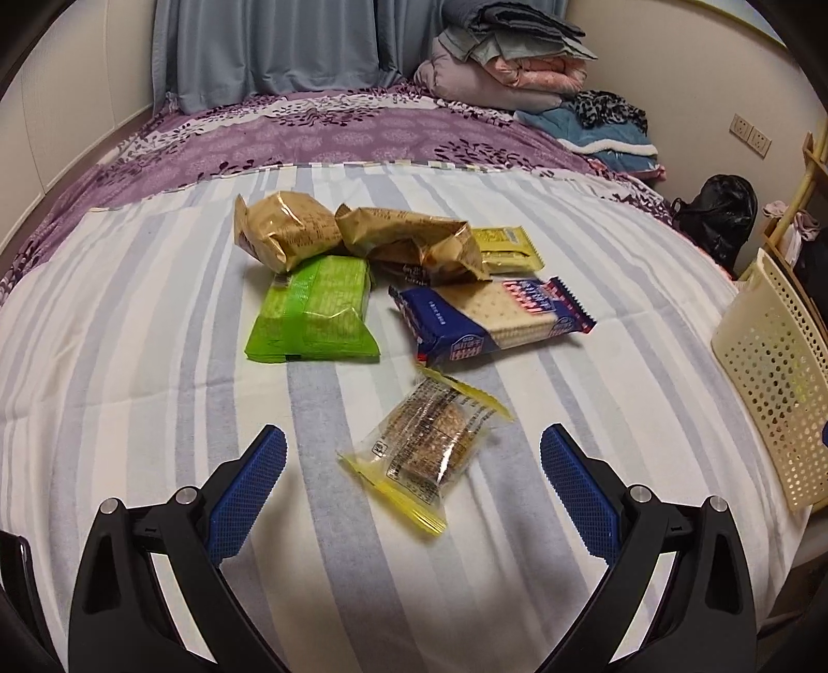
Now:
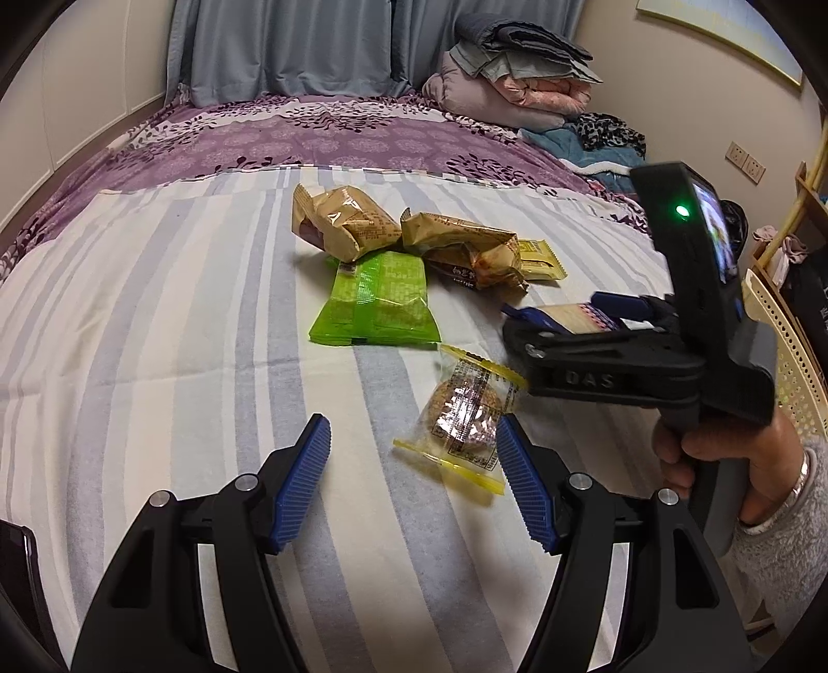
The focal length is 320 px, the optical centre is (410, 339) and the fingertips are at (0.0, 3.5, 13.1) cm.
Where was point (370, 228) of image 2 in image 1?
[302, 234]
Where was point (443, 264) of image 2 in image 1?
[393, 263]
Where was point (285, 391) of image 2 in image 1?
[220, 413]
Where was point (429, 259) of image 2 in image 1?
[377, 259]
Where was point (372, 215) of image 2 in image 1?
[304, 220]
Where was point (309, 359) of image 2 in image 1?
[244, 378]
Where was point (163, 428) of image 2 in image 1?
[121, 448]
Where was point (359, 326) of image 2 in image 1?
[289, 342]
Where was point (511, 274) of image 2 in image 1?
[464, 269]
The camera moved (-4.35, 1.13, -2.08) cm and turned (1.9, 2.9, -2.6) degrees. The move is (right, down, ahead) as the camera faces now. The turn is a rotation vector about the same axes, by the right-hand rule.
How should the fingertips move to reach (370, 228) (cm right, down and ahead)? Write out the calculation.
In image 1: (302, 234)
Lens distortion: too large to triangulate
Depth by eye ≈ 18.9 cm
Right of the camera ≈ -2.5 cm
Down from the camera ≈ -6.9 cm
Offset = (right, down, depth) - fingertips = (-2.5, -6.9, 18.9) - (0.0, 3.5, 13.1) = (-2.5, -10.4, 5.8) cm
Would the fingertips close on that exact spot? no
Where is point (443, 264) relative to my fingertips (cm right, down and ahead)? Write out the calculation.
In image 1: (393, 263)
Lens distortion: small
With the camera's turn undone = (393, 263) rotated by (-1.9, -2.9, 2.6) degrees = (380, 273)
Shift in x = 380 - 443 = -63 px
Pixels from centre = 380 - 410 = -30 px
Depth = (focal length × move right - pixels from centre × move ahead) / shift = (320 × (-4.35) - (-30) × (-2.08)) / (-63) = (-1392 - 62.4) / (-63) = -1454.4 / (-63) = 23.1 cm
Right of the camera = (x - centre x) × depth / focal length = (443 - 410) × 23.1 / 320 = 2.4 cm
Down from the camera = (y - centre y) × depth / focal length = (264 - 339) × 23.1 / 320 = -5.4 cm
Offset = (right, down, depth) - fingertips = (2.4, -5.4, 23.1) - (0.0, 3.5, 13.1) = (2.4, -8.9, 10.0) cm
Would the fingertips close on that exact spot? no
